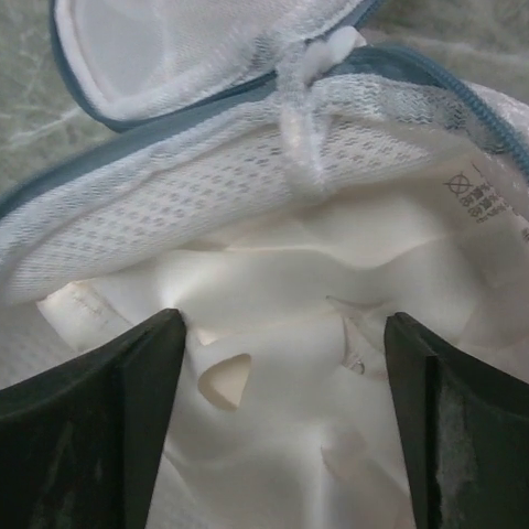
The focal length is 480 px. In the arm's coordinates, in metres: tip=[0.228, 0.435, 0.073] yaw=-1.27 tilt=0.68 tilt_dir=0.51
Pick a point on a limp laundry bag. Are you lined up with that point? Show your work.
Limp laundry bag: at (357, 243)
Where the gripper would land if lowered straight down: (286, 319)
Error right in the picture: about 0.022 m
Error up in the picture: about 0.025 m
Picture right, in the arm's axes = (cos(yaw), sin(yaw)) = (cos(-1.27), sin(-1.27)) = (0.296, -0.955)
Picture up, in the arm's axes = (-sin(yaw), cos(yaw)) = (0.955, 0.296)
Move = error right * picture right + error up * picture up = 0.022 * (0.296, -0.955) + 0.025 * (0.955, 0.296) = (0.030, -0.014) m
Goal = tip + move = (0.228, 0.435) + (0.030, -0.014) = (0.258, 0.421) m
Length of the move = sqrt(0.030^2 + (-0.014)^2) = 0.033 m
Lined up (within 0.02 m)? 0.033 >= 0.02, so no
